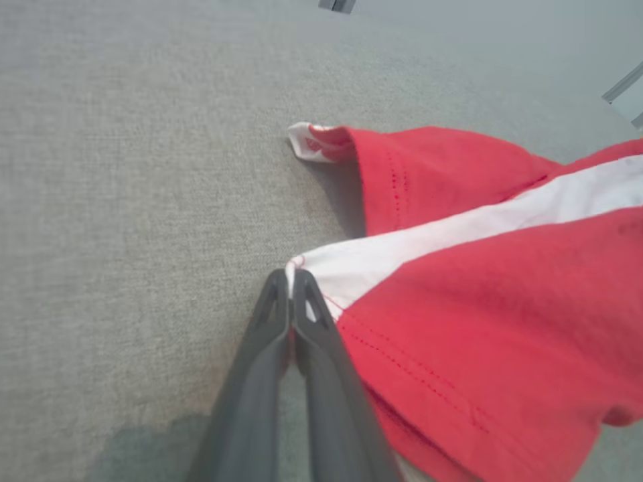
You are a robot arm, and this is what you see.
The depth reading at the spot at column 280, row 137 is sixteen centimetres.
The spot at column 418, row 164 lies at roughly fourteen centimetres from the camera.
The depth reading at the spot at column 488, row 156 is sixteen centimetres.
